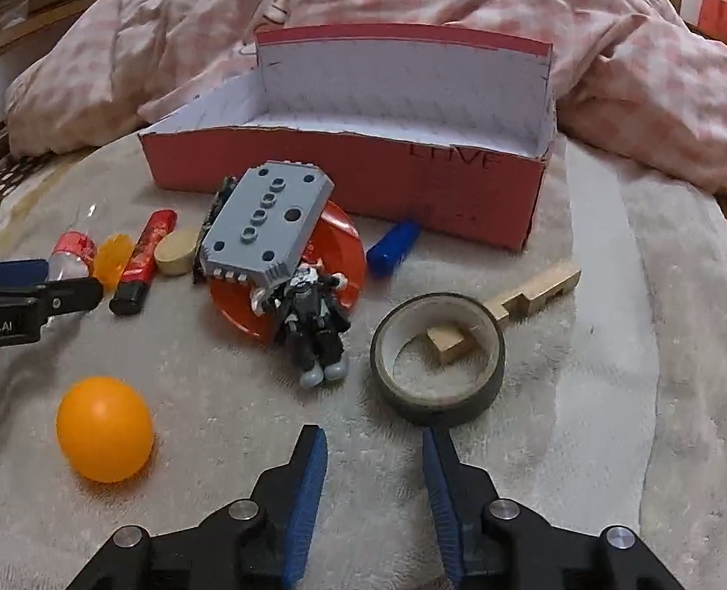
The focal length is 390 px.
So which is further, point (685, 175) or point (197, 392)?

point (685, 175)

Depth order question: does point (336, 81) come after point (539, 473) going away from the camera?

yep

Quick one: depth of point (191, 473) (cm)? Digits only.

12.1

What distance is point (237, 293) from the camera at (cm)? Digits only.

15.6

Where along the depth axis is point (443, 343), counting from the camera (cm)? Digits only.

14.3

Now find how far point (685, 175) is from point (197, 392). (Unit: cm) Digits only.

39.4

